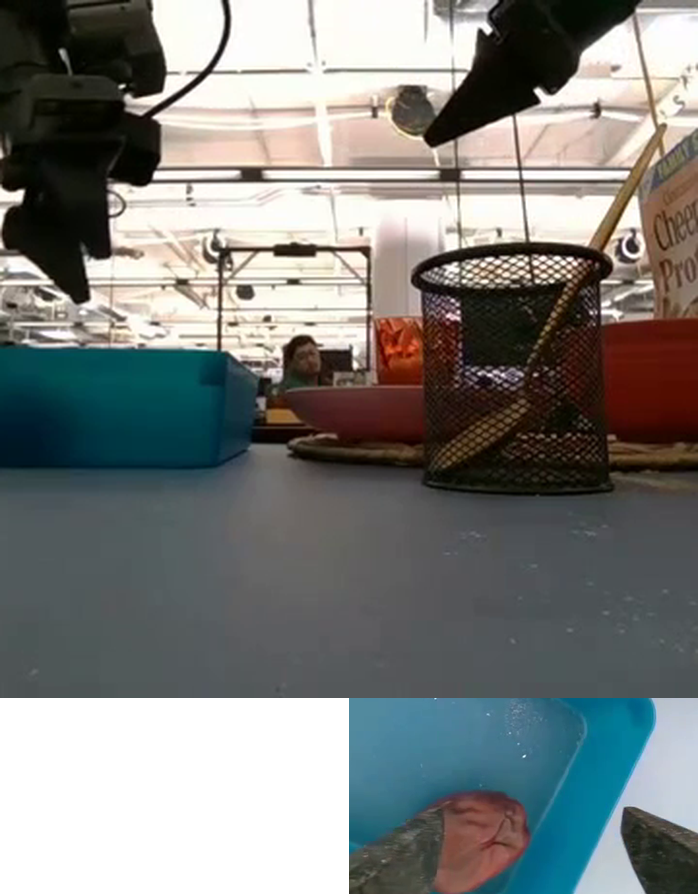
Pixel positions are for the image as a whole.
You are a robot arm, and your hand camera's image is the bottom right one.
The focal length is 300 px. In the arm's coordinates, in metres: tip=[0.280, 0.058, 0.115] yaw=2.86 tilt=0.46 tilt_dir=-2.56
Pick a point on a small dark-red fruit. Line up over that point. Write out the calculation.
Small dark-red fruit: pixel (475, 841)
Where the gripper would land: (492, 797)
Offset right in the picture ≈ -0.013 m
Offset up in the picture ≈ -0.024 m
Picture right, in the arm's axes = (cos(yaw), sin(yaw)) = (cos(2.86), sin(2.86)) = (-0.961, 0.278)
Picture up, in the arm's axes = (-sin(yaw), cos(yaw)) = (-0.278, -0.961)
Move = offset right × picture right + offset up × picture up = -0.013 × (-0.961, 0.278) + (-0.024) × (-0.278, -0.961) = (0.019, 0.019) m
Goal = tip + move = (0.280, 0.058) + (0.019, 0.019) = (0.299, 0.077) m
Length of the move = √(0.019² + 0.019²) = 0.027 m
Lined up to begin with (within 0.02 m)? 0.027 ≥ 0.02, so no
